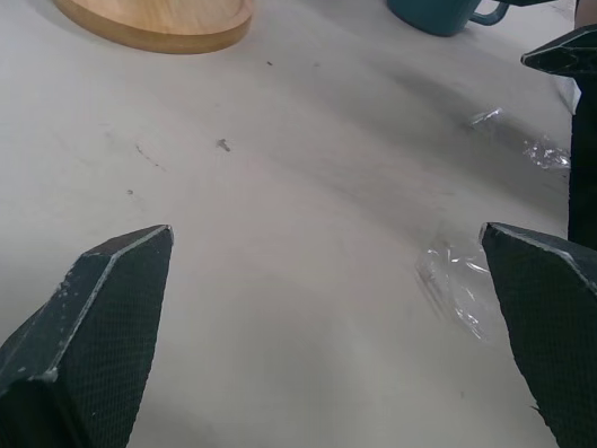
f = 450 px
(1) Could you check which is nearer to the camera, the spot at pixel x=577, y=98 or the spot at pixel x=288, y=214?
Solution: spot at pixel x=288, y=214
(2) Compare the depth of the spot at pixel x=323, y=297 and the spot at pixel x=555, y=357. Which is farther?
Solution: spot at pixel x=323, y=297
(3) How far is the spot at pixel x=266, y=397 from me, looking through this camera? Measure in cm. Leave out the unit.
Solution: 12.7
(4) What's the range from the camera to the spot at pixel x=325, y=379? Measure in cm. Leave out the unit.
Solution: 13.7
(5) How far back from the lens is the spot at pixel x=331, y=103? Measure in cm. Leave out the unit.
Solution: 24.5
